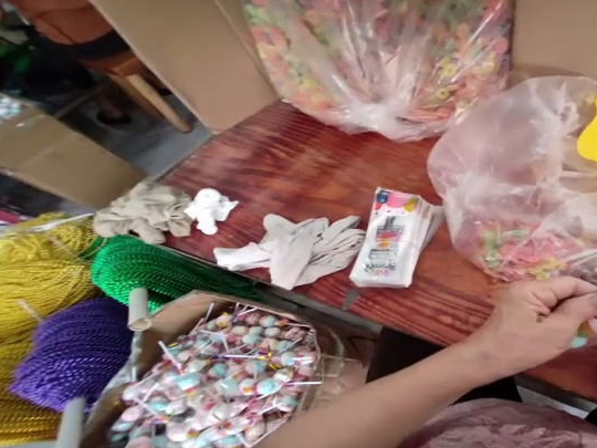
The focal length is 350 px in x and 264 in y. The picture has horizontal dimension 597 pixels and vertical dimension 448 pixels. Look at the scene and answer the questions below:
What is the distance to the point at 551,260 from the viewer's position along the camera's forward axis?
0.983ft

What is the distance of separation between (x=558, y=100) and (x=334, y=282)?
0.358 meters

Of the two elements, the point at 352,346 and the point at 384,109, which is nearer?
the point at 384,109

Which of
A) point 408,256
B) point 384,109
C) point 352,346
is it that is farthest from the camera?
point 352,346

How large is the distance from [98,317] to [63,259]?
26.8 centimetres

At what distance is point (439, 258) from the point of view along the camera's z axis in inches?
15.05

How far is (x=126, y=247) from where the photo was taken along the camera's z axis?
1.001 meters

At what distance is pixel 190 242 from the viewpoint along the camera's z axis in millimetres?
575

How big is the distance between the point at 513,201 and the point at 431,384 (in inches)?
9.21

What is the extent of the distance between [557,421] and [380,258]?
0.271 metres

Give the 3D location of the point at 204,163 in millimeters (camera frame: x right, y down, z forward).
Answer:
(-138, -125, 685)

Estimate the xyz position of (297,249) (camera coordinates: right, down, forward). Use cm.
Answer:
(0.1, 3.8, 42.0)

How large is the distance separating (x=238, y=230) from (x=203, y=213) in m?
0.054

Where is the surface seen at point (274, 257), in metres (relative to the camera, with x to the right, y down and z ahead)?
(-0.025, 0.052, 0.439)

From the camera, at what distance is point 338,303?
402 mm

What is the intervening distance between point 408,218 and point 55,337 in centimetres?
86.4

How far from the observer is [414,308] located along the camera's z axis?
0.354m

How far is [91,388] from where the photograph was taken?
31.27 inches

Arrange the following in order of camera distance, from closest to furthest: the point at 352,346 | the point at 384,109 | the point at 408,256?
the point at 408,256
the point at 384,109
the point at 352,346

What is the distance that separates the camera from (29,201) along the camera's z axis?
2323 mm

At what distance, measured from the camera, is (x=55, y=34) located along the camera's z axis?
169.4cm

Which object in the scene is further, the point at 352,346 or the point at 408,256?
the point at 352,346
